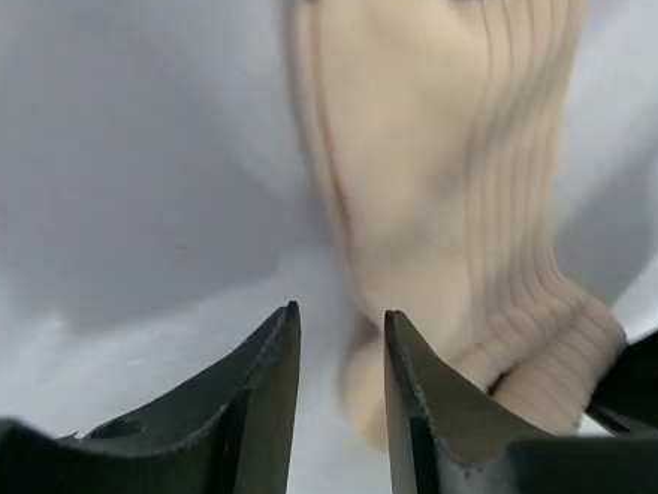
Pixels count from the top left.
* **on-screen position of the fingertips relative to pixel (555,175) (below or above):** below
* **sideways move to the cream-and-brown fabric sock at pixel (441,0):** 2.4 cm right
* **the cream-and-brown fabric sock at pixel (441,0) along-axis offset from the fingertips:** 5.4 cm
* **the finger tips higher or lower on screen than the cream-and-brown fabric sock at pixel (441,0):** lower
